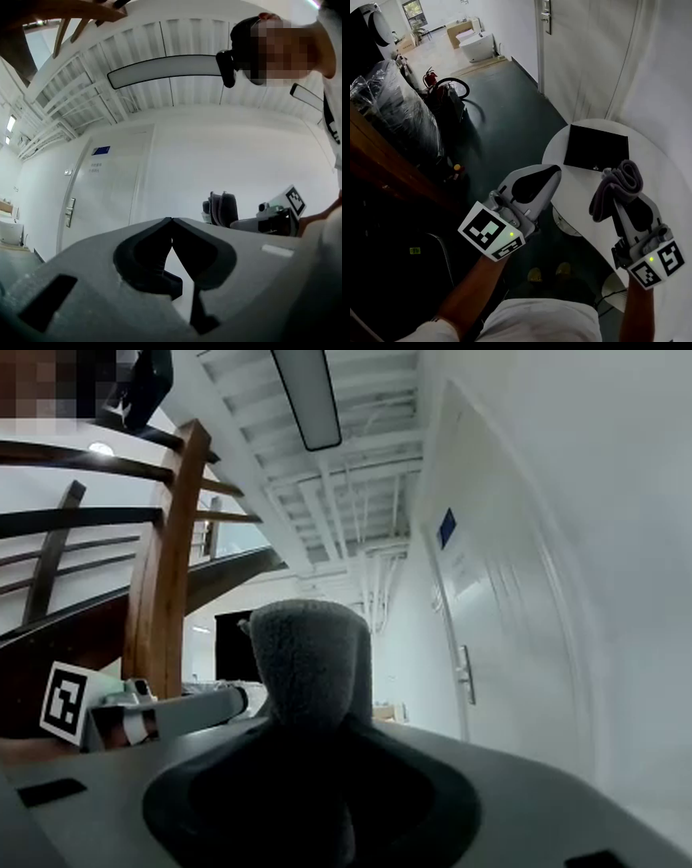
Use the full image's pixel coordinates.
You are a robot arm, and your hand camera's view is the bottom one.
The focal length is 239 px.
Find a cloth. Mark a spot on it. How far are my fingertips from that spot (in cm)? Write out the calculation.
Where the fingertips would meet: pixel (297, 708), depth: about 10.7 cm
Cloth: pixel (310, 657), depth: about 8.9 cm
Ahead = object depth - fingertip depth = 8.9 - 10.7 = -1.8 cm
Right of the fingertips: about 0.6 cm
Down from the fingertips: about -3.0 cm
Distance = sqrt(ahead^2 + right^2 + down^2) = sqrt((-1.8)^2 + 0.6^2 + (-3.0)^2) = 3.5 cm
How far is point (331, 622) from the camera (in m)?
0.094
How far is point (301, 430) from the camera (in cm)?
112.9
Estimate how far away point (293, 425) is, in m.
1.450
